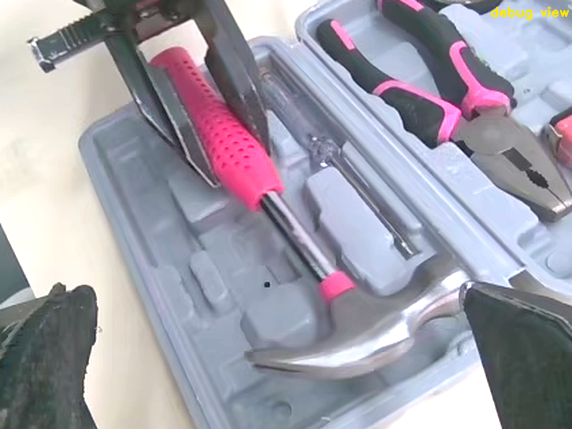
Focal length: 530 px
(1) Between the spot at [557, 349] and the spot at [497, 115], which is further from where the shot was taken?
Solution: The spot at [497, 115]
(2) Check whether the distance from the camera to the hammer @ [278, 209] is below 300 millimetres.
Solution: Yes
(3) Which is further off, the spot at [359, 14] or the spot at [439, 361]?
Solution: The spot at [359, 14]
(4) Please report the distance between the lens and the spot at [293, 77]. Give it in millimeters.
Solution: 273 millimetres
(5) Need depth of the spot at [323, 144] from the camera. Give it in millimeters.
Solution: 251 millimetres
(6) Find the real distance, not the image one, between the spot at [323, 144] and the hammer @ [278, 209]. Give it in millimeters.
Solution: 52 millimetres
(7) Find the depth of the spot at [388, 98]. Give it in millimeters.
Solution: 259 millimetres
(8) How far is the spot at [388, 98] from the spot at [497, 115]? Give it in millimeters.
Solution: 49 millimetres
